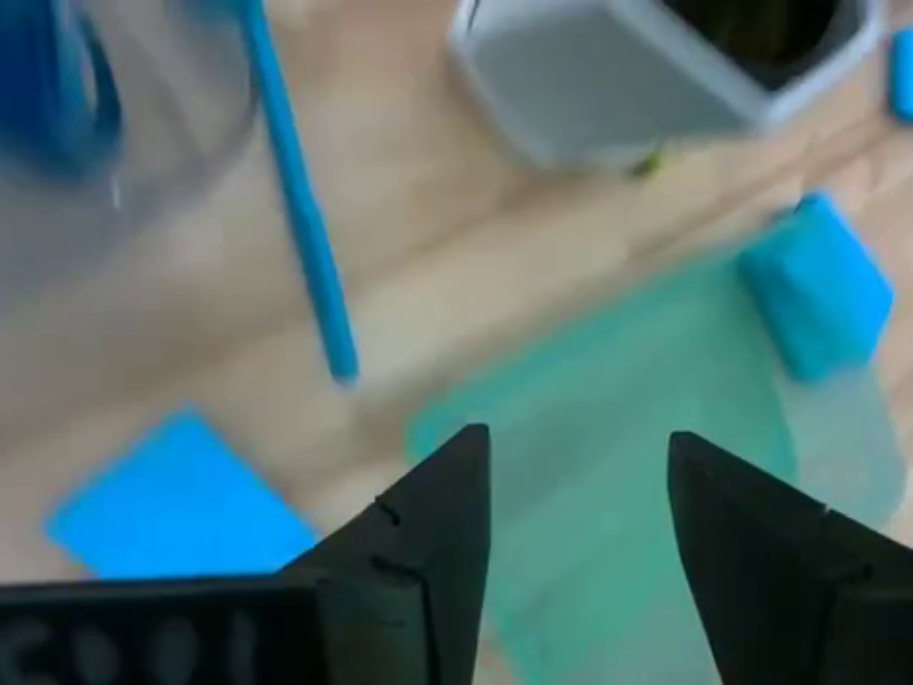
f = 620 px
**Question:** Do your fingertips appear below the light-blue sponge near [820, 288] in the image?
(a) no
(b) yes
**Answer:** (b)

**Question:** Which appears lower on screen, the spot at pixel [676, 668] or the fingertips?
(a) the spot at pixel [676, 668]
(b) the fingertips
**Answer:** (a)

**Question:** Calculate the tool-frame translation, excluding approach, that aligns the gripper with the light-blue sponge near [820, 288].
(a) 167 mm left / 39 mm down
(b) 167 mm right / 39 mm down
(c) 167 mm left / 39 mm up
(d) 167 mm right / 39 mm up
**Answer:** (b)

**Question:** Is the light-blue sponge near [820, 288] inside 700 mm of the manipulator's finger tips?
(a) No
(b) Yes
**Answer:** (b)

